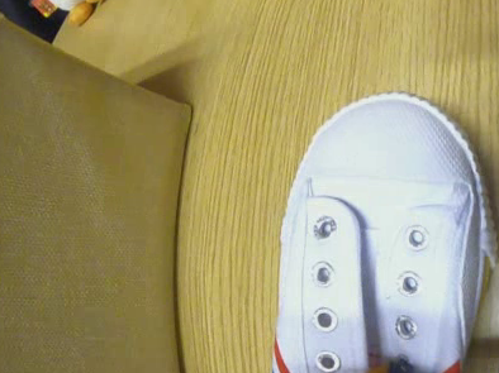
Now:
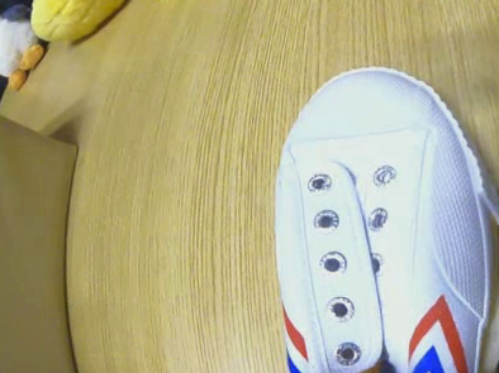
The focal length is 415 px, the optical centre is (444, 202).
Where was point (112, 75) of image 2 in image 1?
[238, 16]
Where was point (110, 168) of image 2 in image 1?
[254, 146]
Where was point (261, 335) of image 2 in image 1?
out of view
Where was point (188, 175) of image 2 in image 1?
hidden
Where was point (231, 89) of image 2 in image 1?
[478, 69]
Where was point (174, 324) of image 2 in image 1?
out of view
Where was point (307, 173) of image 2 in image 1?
moved
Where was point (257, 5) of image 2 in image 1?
out of view
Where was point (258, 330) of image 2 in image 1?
out of view
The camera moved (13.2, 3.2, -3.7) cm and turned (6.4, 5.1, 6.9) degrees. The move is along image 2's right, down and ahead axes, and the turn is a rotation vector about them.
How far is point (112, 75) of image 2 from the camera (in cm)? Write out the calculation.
In image 1: (238, 16)
Lens distortion: too large to triangulate
Estimated depth ≈ 29.0 cm
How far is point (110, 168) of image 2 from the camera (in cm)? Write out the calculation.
In image 1: (254, 146)
Lens distortion: too large to triangulate
Estimated depth ≈ 24.9 cm
